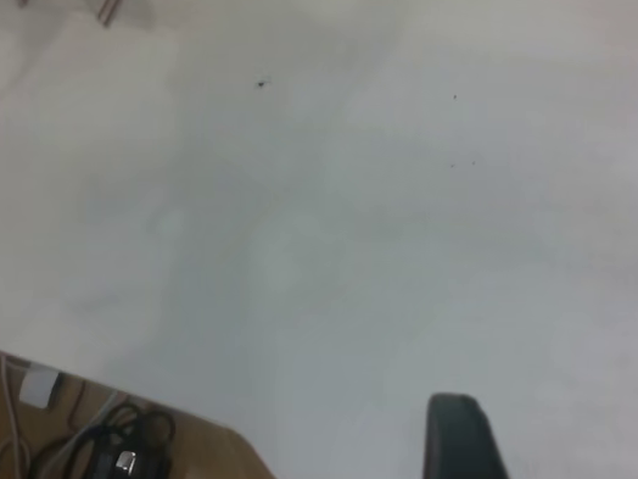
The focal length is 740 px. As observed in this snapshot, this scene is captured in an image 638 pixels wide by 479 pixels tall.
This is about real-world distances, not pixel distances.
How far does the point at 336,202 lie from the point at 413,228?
0.180ft

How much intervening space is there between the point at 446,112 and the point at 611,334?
180 mm

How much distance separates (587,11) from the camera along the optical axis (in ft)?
1.722

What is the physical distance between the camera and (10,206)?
544 millimetres

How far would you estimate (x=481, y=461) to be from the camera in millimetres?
101

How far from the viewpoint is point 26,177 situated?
1.808 feet

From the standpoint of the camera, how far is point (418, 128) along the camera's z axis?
51.3cm

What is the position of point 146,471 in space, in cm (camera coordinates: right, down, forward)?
(-33.6, 45.2, 142.6)

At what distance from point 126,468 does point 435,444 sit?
1435mm

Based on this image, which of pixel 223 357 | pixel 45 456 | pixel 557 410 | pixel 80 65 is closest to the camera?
pixel 557 410

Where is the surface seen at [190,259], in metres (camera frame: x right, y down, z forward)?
(-0.088, 0.013, 0.504)

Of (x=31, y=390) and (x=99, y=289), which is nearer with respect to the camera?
(x=99, y=289)

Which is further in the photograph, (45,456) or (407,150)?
(45,456)

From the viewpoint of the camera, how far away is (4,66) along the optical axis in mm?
594

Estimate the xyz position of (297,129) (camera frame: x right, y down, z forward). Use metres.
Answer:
(-0.015, -0.078, 0.528)

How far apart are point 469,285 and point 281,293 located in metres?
0.119

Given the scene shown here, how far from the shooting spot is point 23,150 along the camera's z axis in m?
0.560

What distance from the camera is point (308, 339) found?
47.0 centimetres

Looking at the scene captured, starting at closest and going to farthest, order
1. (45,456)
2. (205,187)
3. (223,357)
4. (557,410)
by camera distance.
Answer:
1. (557,410)
2. (223,357)
3. (205,187)
4. (45,456)

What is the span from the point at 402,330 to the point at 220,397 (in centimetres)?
12.2

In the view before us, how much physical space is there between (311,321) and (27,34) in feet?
1.127

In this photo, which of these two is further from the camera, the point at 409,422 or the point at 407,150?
the point at 407,150

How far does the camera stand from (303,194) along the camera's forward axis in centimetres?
50.8
